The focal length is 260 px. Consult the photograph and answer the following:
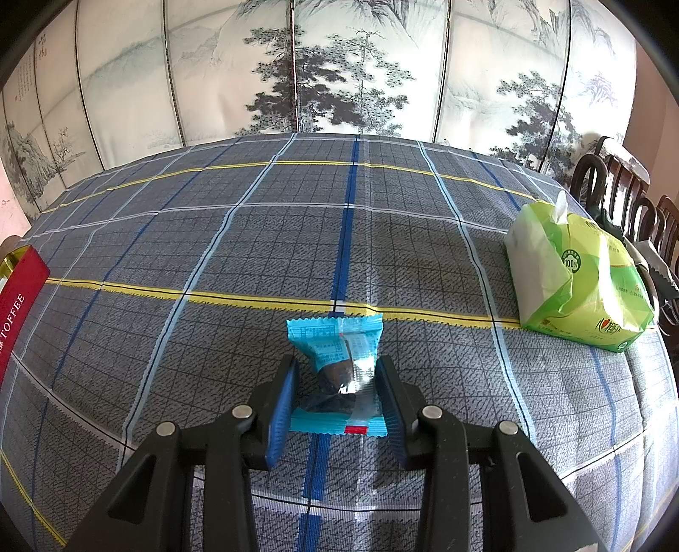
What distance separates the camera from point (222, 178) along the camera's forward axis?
276 millimetres

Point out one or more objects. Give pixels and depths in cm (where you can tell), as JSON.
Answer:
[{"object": "blue snack packet", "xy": [335, 340], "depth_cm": 10.9}, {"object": "tin", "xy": [17, 297]}, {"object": "green-and-white tissue pack", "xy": [582, 280]}]

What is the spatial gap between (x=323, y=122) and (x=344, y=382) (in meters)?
0.89

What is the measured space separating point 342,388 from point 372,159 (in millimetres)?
299

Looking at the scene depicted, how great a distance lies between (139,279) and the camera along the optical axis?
0.17 meters

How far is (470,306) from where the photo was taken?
153 mm

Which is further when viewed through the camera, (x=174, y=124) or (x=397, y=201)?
(x=174, y=124)

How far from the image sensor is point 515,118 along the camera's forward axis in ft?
2.04

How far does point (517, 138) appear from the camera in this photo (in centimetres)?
68.2

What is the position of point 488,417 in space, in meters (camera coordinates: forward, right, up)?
(0.105, 0.078, -0.063)

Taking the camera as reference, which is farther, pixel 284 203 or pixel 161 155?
pixel 161 155

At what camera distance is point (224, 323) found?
14.5 centimetres

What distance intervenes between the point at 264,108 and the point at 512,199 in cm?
81.3

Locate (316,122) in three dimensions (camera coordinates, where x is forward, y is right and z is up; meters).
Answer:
(0.739, -0.059, 0.573)

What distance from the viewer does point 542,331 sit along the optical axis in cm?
13.4

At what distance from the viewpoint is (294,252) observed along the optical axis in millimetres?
183

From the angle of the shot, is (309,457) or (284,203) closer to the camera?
(309,457)

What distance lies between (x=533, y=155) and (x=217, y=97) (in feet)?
4.02
